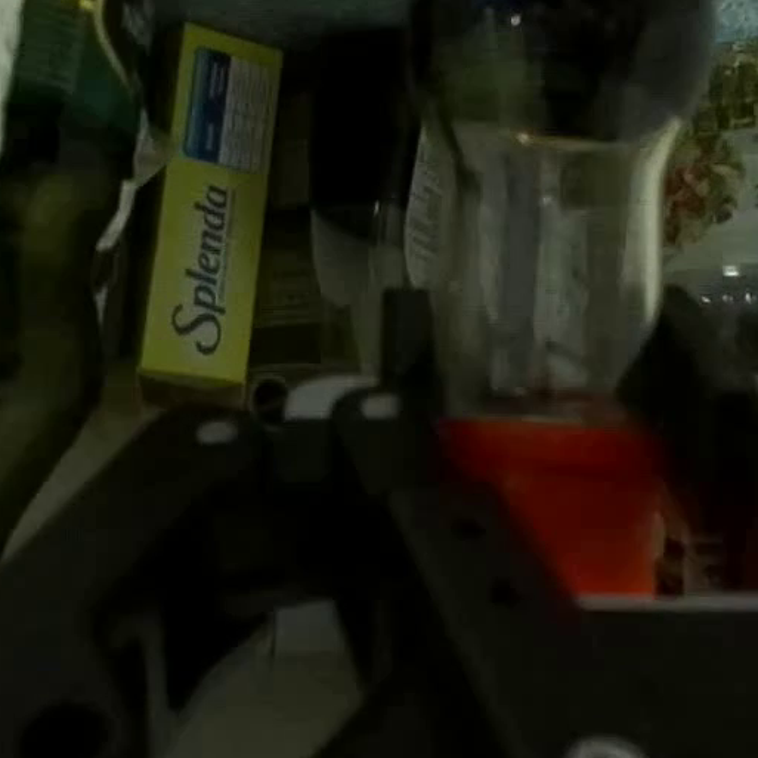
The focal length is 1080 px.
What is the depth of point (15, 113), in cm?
21.2
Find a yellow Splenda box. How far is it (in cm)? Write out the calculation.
Pixel: (212, 201)
Opposite edges: (189, 385), (231, 37)
Apparent span = sqrt((231 - 189)^2 + (385 - 37)^2) = 351 px
True span ≈ 14.7 cm
Depth = focal length * true span / apparent span = 1080 * 14.7 / 351 = 45.2 cm
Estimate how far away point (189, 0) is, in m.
0.433
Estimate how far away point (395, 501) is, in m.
0.100
